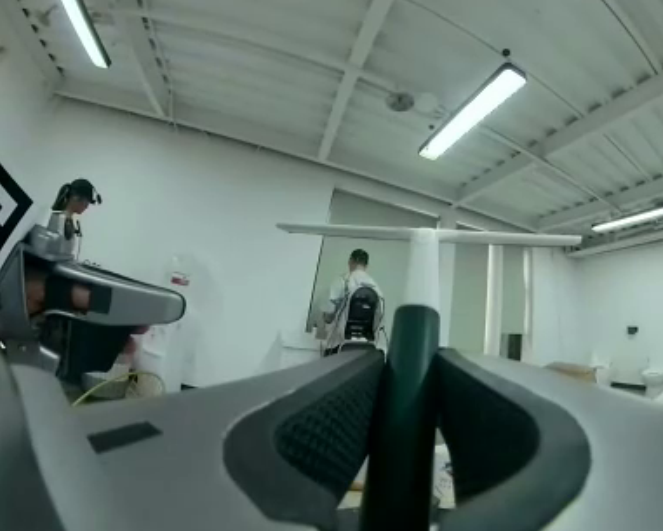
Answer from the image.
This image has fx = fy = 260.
The depth at the spot at pixel (604, 58) is 0.7 m.
Of the spot at pixel (357, 14) and the spot at pixel (347, 39), the one nearer the lens is the spot at pixel (357, 14).
The spot at pixel (658, 173) lies at roughly 1.3 m from the camera.
From the lens, the spot at pixel (524, 338) is about 3.3 m away.
